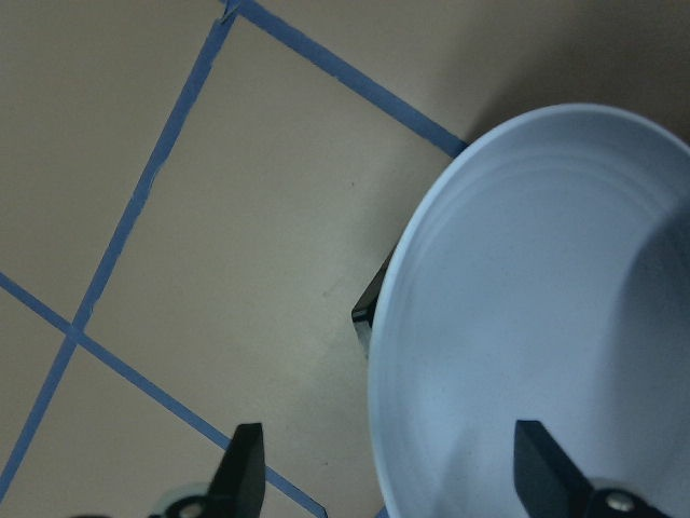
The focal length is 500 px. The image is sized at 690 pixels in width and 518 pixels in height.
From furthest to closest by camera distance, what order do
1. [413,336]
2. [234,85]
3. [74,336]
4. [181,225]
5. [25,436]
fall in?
[25,436] → [74,336] → [181,225] → [234,85] → [413,336]

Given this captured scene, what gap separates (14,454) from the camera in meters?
0.37

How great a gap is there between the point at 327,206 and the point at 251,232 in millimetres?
49

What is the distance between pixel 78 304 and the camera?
0.33 metres

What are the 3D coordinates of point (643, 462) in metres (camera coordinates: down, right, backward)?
(0.088, 0.129, -0.217)

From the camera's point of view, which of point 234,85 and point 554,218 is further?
point 234,85

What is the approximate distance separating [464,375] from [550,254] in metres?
0.06

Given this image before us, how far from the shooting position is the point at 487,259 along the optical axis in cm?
19.6

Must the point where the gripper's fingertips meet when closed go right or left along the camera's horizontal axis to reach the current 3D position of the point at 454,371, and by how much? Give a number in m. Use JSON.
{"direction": "right", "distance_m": 0.030}

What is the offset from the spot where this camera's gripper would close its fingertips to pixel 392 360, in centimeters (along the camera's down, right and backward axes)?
(-2.2, 0.3, -1.6)

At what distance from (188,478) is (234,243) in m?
0.17

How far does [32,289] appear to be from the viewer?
0.34 m

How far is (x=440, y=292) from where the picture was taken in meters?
0.19

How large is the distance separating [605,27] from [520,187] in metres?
0.11

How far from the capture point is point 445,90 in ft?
0.83

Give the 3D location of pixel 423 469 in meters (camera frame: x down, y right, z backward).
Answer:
(0.078, 0.028, -0.188)

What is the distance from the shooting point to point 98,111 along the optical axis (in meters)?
0.30

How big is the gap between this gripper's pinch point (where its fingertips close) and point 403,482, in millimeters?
29

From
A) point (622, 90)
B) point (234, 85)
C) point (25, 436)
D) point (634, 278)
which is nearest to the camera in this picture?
point (634, 278)

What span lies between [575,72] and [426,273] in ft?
0.45

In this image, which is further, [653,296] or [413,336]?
[653,296]

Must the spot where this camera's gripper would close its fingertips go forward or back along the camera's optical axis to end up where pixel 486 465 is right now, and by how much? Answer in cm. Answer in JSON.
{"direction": "forward", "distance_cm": 4.3}

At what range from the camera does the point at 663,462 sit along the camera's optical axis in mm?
216

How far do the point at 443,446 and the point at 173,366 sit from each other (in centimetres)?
20.0

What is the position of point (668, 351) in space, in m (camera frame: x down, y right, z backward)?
(0.040, 0.142, -0.221)

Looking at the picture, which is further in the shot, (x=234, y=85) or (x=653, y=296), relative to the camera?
(x=234, y=85)

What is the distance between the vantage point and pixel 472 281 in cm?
19.5
